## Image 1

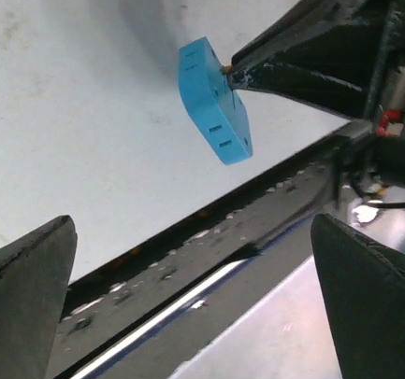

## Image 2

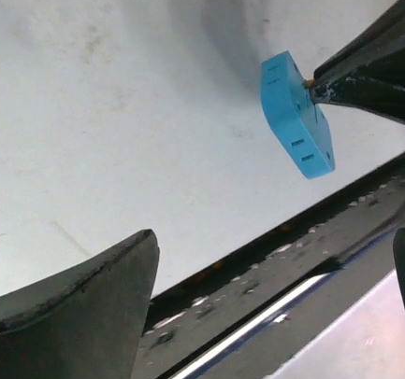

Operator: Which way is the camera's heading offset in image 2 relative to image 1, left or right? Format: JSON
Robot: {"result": "left"}
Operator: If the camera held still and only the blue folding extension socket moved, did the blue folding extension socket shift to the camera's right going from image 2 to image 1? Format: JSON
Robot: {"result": "no"}
